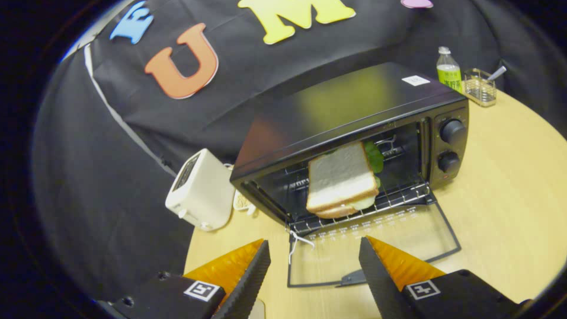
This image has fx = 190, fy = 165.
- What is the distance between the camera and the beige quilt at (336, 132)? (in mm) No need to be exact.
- not in view
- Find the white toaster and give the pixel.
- (201, 188)
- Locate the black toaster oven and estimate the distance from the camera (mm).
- (346, 108), 239 millimetres
